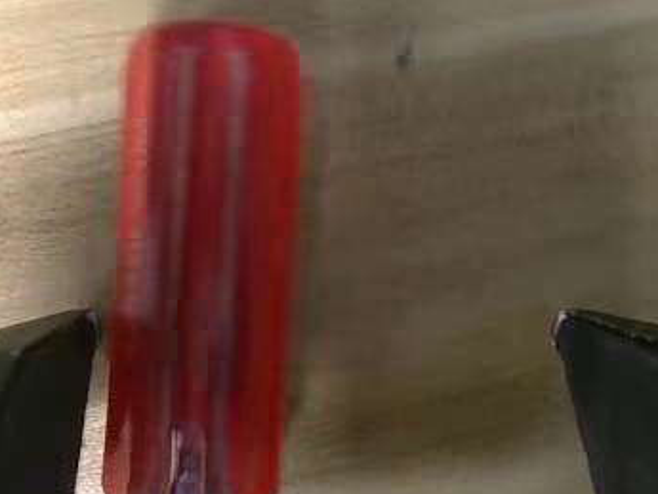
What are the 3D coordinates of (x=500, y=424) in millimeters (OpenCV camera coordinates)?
(25, 26, 113)

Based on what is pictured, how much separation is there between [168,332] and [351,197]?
35 millimetres

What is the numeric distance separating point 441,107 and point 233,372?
49 mm

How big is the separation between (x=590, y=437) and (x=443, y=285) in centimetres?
2.9

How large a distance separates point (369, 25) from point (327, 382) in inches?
2.05

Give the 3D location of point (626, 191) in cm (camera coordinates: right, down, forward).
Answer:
(4.4, -0.8, 11.5)

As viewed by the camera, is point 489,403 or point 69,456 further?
point 489,403

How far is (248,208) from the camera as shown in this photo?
0.094 m

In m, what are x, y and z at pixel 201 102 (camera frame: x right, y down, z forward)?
(-0.016, -0.018, 0.092)

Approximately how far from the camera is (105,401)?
10.4cm

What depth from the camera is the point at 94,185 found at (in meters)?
0.106

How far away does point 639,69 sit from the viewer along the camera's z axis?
0.379 feet

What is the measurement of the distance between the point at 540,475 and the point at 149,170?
72 mm

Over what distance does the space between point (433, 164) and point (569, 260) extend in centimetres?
2.5

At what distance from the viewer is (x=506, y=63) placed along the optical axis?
113 mm

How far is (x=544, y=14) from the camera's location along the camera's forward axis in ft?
0.373

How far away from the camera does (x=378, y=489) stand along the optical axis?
0.112 m

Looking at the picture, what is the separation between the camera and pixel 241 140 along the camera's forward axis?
0.305ft

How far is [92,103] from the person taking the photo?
106 millimetres
